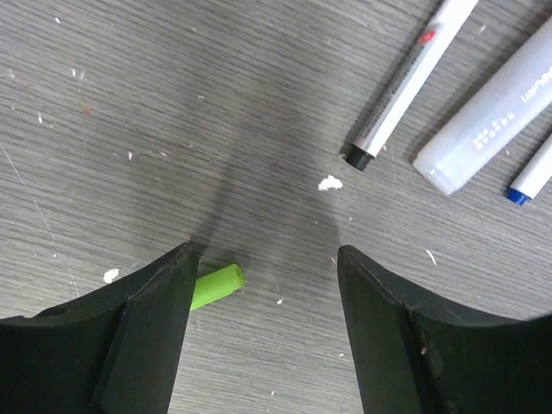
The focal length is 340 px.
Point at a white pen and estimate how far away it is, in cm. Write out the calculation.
Position in the image: (437, 34)
Endpoints: (398, 71), (421, 87)
Size in pixels = sqrt((421 - 398)^2 + (87 - 71)^2) = 28 px
Real size: about 1.0 cm
Depth = focal length * real size / size in pixels = 340 * 1.0 / 28 = 12.1 cm
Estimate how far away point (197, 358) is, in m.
0.17
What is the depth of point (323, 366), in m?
0.18
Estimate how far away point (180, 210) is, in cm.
14.4
